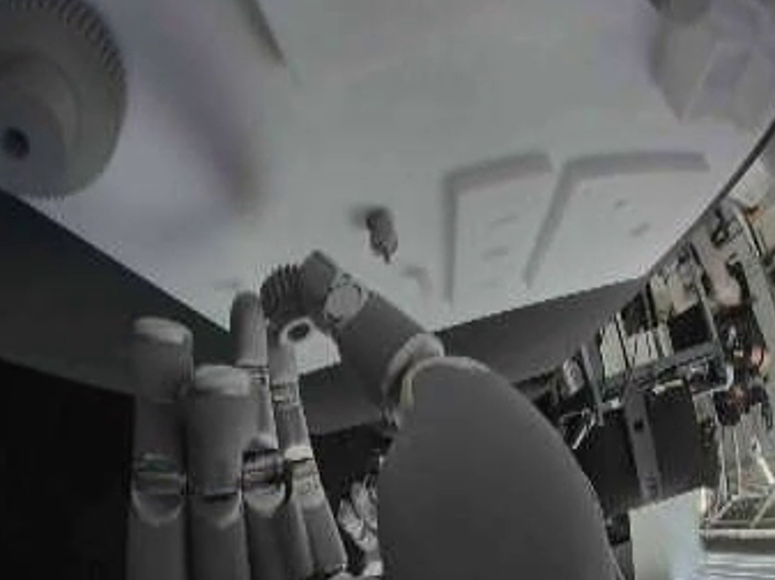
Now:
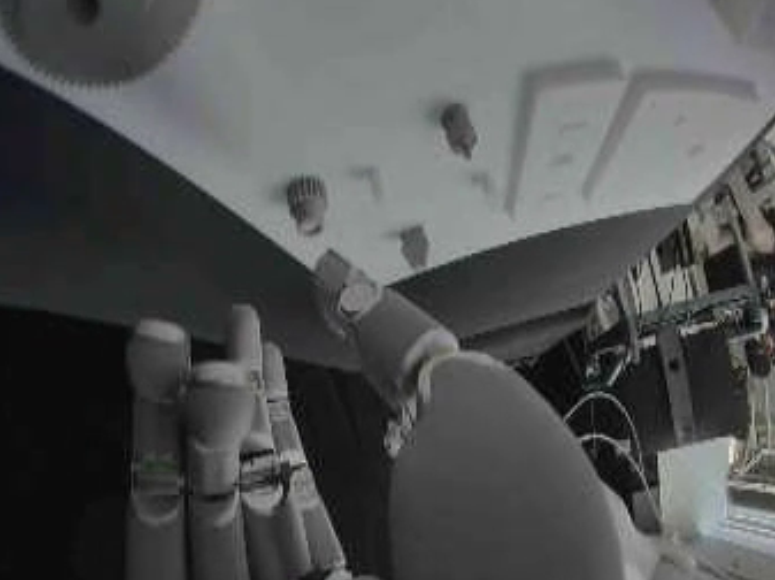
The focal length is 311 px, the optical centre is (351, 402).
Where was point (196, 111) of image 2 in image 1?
[136, 218]
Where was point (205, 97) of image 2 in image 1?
[143, 207]
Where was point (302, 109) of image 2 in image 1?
[231, 218]
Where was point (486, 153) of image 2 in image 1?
[416, 250]
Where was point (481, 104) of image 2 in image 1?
[408, 203]
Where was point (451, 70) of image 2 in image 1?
[370, 178]
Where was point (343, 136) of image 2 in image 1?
[273, 240]
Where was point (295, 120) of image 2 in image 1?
[226, 227]
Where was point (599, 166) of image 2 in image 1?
[537, 254]
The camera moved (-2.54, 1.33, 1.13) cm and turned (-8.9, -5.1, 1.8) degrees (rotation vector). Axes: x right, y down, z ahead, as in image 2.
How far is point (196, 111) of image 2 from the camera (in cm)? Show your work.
In image 1: (136, 218)
Lens distortion: too large to triangulate
Depth by eye ≈ 9.2 cm
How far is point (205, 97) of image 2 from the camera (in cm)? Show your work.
In image 1: (143, 207)
Lens distortion: too large to triangulate
Depth by eye ≈ 8.8 cm
